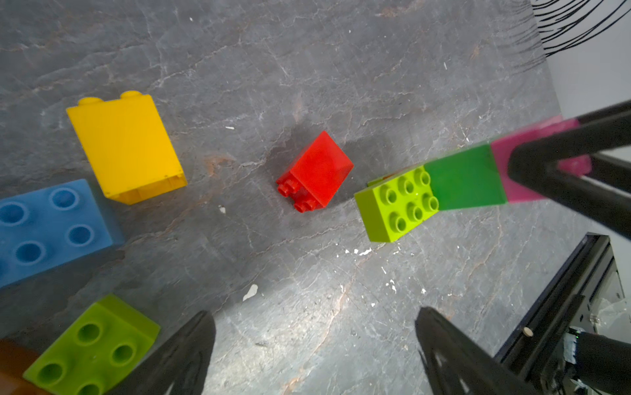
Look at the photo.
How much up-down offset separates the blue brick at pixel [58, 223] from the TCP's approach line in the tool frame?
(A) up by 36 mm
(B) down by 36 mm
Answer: A
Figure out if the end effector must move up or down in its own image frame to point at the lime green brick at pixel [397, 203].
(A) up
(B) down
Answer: A
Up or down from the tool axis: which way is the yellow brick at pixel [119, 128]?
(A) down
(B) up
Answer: B
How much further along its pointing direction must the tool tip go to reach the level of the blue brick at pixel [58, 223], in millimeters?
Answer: 19 mm
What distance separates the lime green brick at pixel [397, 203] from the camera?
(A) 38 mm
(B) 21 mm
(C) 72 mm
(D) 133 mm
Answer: D
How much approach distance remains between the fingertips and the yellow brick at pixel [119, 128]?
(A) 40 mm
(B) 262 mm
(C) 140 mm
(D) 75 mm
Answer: A
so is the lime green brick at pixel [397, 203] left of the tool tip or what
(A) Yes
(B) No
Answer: B
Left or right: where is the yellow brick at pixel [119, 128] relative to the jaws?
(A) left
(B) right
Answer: A
